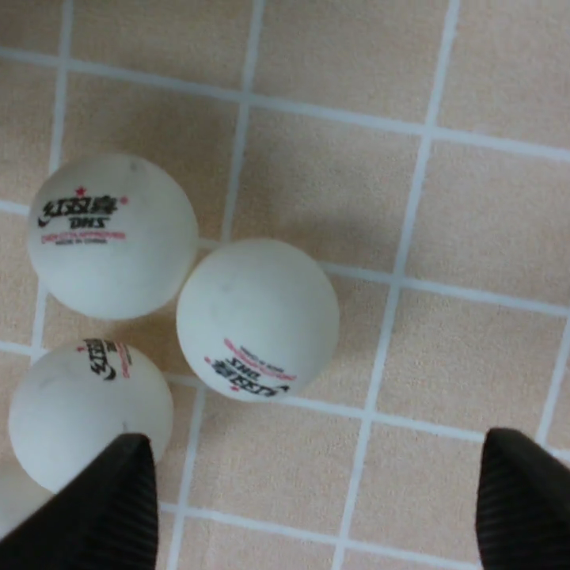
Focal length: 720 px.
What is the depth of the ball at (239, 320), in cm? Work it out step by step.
Real size ≈ 3.7 cm
Edges: (176, 320), (339, 320)
Size in pixels = 339 − 176 = 163 px
Depth = focal length × real size / size in pixels = 720 × 3.7 / 163 = 16.3 cm
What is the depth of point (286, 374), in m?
0.160
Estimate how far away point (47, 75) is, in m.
0.183
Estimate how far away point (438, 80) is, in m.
0.179
